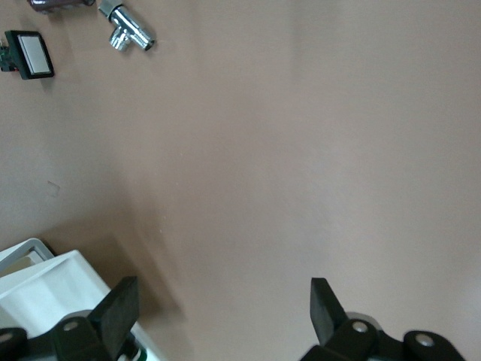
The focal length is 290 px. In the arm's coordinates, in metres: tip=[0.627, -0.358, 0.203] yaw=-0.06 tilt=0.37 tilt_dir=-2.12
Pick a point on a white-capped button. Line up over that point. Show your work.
White-capped button: at (28, 55)
Where the gripper would land: (264, 169)
Offset right in the image ≈ -0.264 m
Offset up in the image ≈ 0.128 m
Image right, in the arm's axes = (cos(yaw), sin(yaw)) = (cos(-0.06), sin(-0.06)) = (0.998, -0.060)
Image up, in the arm's axes = (-sin(yaw), cos(yaw)) = (0.060, 0.998)
Move = offset right × image right + offset up × image up = -0.264 × (0.998, -0.060) + 0.128 × (0.060, 0.998) = (-0.256, 0.144) m
New position = tip + move = (0.627, -0.358) + (-0.256, 0.144) = (0.371, -0.214) m
Length of the move = √((-0.256)² + 0.144²) = 0.294 m
Lined up to begin with (within 0.02 m)? 0.294 ≥ 0.02, so no
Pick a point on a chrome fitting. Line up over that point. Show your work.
Chrome fitting: at (128, 31)
Where the gripper would land: (264, 169)
Offset right in the image ≈ -0.139 m
Offset up in the image ≈ 0.149 m
Image right, in the arm's axes = (cos(yaw), sin(yaw)) = (cos(-0.06), sin(-0.06)) = (0.998, -0.060)
Image up, in the arm's axes = (-sin(yaw), cos(yaw)) = (0.060, 0.998)
Move = offset right × image right + offset up × image up = -0.139 × (0.998, -0.060) + 0.149 × (0.060, 0.998) = (-0.130, 0.157) m
New position = tip + move = (0.627, -0.358) + (-0.130, 0.157) = (0.497, -0.201) m
Length of the move = √((-0.130)² + 0.157²) = 0.204 m
Lined up to begin with (within 0.02 m)? 0.204 ≥ 0.02, so no
